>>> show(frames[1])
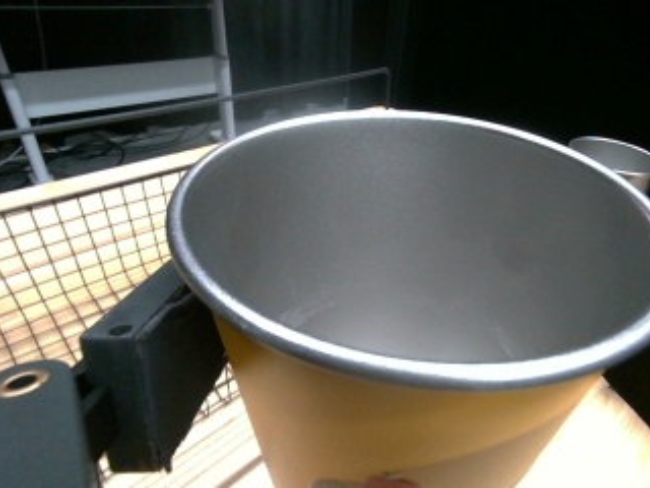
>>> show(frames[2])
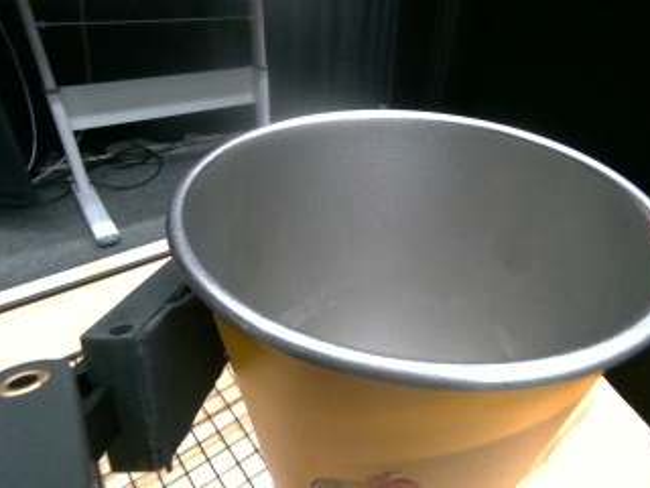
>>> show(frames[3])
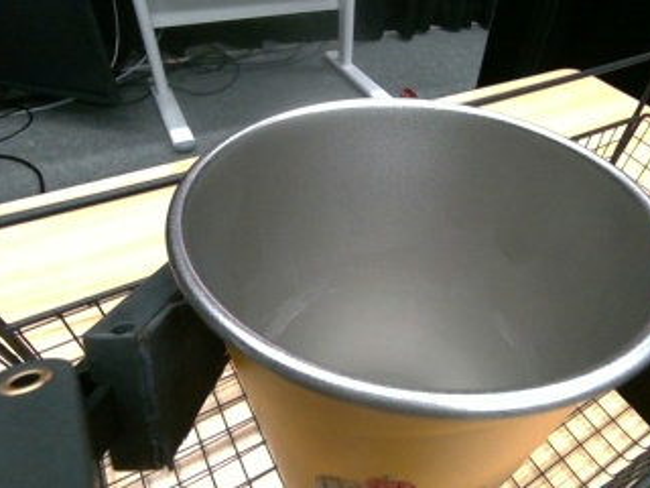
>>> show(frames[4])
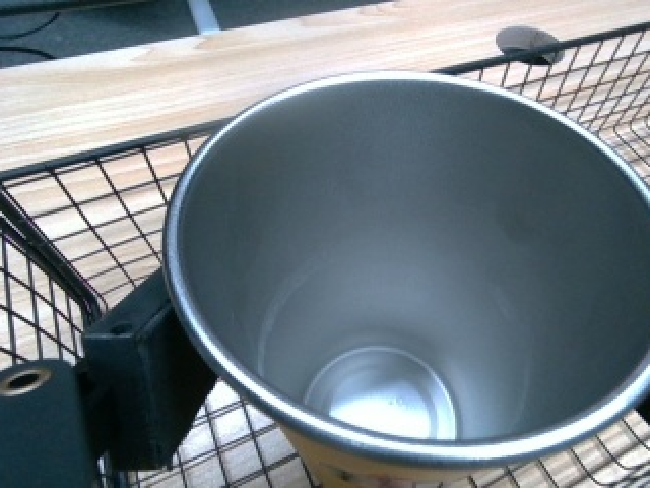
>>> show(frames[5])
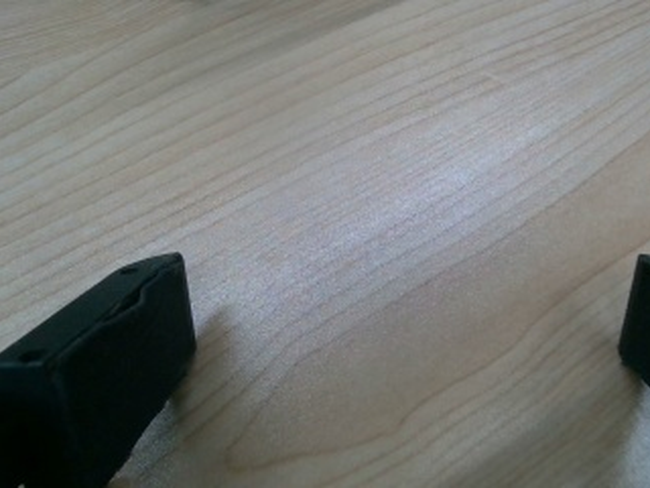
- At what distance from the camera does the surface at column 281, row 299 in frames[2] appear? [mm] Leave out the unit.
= 106
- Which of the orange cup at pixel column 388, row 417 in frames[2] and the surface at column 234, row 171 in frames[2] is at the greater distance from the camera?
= surface at column 234, row 171 in frames[2]
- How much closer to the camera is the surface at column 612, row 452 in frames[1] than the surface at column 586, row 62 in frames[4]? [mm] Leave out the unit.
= 65
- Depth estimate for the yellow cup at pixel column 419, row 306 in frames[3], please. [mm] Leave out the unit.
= 133
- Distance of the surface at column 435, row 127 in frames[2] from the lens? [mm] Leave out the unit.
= 97
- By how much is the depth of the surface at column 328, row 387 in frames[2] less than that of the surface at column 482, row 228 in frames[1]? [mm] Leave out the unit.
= 54
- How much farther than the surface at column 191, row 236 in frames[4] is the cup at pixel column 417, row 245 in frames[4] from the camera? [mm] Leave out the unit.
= 50
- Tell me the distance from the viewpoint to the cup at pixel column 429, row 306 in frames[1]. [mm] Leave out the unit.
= 129
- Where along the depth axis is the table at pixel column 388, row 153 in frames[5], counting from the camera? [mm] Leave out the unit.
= 119
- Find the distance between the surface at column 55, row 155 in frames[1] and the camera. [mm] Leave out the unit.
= 1846
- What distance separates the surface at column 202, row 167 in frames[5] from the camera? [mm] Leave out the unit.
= 121
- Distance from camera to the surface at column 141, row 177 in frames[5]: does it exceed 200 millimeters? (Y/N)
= N
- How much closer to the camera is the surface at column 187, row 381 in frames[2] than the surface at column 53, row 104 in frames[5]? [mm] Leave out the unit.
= 57
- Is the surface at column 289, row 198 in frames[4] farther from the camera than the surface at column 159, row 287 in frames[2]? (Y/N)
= Y
